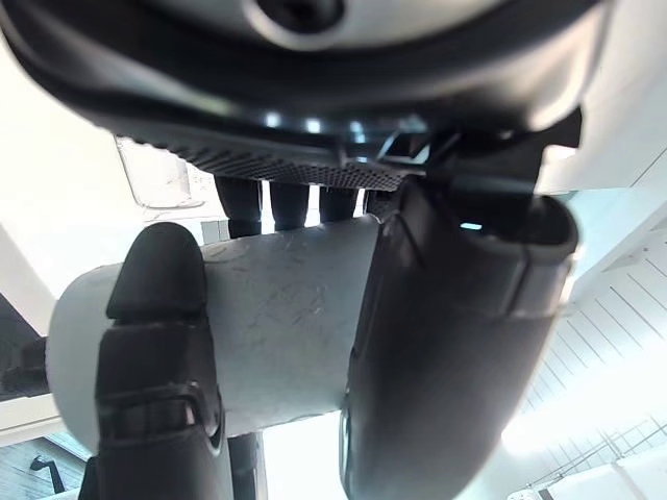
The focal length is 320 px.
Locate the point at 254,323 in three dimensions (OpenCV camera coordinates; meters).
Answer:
(-0.026, 0.017, 0.088)

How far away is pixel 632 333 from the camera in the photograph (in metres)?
1.899

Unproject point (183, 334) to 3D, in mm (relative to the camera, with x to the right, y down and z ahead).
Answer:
(-35, 16, 68)

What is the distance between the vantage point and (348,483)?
79 millimetres

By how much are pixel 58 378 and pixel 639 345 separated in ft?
8.454

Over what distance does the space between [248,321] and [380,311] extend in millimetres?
47

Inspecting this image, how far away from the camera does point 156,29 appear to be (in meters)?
0.062

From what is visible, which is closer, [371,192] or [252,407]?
[252,407]

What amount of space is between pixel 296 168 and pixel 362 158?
22mm

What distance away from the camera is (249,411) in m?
0.090

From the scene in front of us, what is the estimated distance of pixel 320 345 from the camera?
8.6cm

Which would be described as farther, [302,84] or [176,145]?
[176,145]

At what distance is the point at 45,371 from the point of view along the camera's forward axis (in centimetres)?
11.2

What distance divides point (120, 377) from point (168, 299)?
0.018 metres

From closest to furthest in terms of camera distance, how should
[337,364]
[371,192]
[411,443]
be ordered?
[411,443]
[337,364]
[371,192]

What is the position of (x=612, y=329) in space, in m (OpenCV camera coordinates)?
(1.703, 0.441, 2.017)

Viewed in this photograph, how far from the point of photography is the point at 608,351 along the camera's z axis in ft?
6.674

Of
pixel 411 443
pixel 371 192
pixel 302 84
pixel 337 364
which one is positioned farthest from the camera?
pixel 371 192

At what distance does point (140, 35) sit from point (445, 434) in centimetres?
9.7

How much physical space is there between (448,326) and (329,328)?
0.044 metres

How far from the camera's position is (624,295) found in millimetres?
1967

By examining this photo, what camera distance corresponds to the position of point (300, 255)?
0.101 metres

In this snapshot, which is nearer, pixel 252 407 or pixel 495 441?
pixel 495 441
